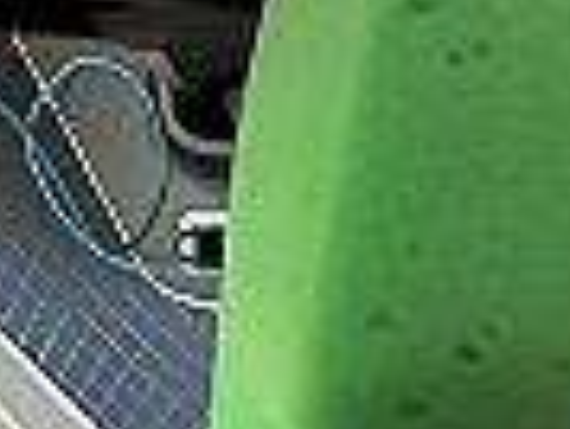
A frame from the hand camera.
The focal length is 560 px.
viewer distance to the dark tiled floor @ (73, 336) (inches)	40.3
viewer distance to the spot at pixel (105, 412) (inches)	40.7
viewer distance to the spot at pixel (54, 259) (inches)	39.5
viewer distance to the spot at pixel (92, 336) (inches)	39.5
